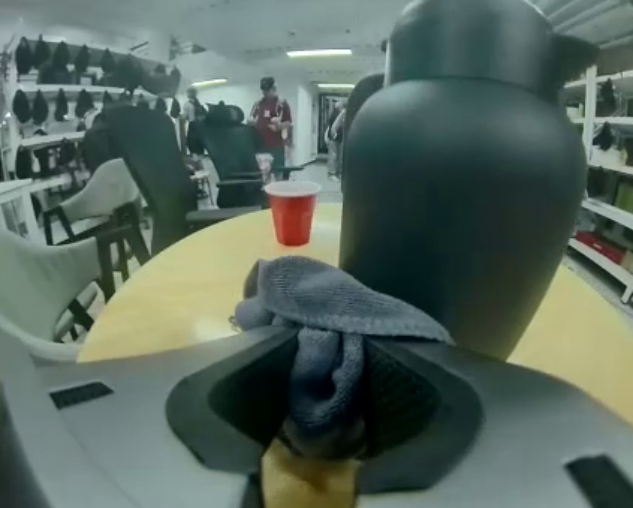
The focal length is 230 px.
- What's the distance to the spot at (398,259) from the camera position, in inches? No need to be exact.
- 4 inches
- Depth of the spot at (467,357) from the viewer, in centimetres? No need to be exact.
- 7 centimetres
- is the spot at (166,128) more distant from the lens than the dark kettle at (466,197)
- Yes
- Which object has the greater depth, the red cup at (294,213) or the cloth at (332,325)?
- The red cup
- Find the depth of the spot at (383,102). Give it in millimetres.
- 83 millimetres
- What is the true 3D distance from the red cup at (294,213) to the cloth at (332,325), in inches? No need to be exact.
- 8 inches
